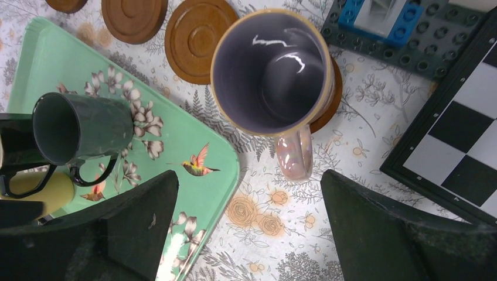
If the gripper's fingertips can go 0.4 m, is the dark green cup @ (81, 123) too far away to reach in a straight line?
Nope
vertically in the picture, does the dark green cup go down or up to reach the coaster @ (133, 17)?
up
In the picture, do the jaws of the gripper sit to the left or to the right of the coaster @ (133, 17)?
right
